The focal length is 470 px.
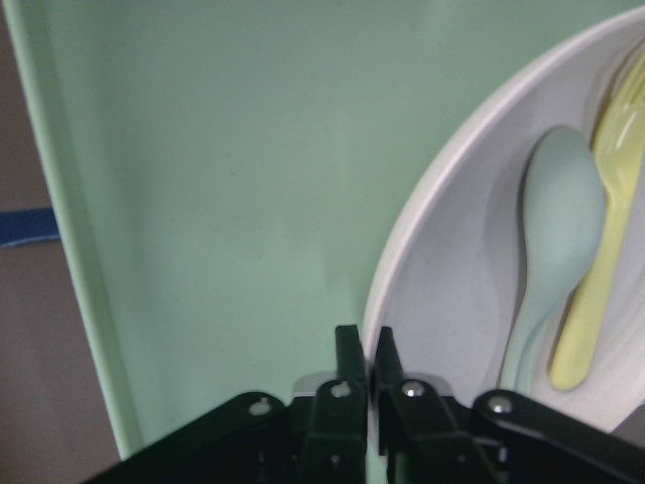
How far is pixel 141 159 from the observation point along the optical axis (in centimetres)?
14.2

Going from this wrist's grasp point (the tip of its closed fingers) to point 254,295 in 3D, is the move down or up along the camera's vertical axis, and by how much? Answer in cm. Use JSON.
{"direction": "up", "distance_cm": 1.8}

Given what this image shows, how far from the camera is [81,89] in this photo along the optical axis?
13.0 centimetres

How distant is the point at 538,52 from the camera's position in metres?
0.190

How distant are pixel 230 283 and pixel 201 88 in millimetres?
66

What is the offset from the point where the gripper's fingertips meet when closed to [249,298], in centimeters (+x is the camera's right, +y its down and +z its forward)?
(-4.1, -1.7, 1.3)

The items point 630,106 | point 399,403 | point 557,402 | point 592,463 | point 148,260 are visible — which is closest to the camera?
point 592,463

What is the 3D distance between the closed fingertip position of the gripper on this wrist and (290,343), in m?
0.038

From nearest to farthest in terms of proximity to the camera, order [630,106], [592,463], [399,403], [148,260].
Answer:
[592,463] → [399,403] → [148,260] → [630,106]

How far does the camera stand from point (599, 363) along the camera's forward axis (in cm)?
22.7

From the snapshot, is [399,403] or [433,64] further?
[433,64]

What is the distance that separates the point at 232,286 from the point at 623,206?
0.153 metres

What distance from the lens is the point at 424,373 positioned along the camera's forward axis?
0.178m

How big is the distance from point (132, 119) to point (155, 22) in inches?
1.09

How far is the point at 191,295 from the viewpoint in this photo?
0.532ft

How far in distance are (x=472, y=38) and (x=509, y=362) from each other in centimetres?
13.2

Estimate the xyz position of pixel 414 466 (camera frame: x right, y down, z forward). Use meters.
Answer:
(0.016, 0.044, 0.091)

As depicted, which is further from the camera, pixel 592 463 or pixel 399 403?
pixel 399 403

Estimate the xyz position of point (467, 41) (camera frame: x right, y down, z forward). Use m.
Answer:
(0.050, -0.074, 0.174)

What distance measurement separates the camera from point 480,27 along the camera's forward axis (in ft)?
0.574

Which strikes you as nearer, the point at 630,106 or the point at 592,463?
the point at 592,463

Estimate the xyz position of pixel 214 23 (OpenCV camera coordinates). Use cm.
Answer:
(-3.4, -6.3, 13.7)

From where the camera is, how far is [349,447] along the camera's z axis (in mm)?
87

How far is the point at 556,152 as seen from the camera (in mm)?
164

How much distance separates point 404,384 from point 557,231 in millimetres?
93

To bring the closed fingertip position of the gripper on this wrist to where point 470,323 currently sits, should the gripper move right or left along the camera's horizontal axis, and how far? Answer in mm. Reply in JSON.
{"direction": "right", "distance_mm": 43}

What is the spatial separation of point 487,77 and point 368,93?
0.053 metres
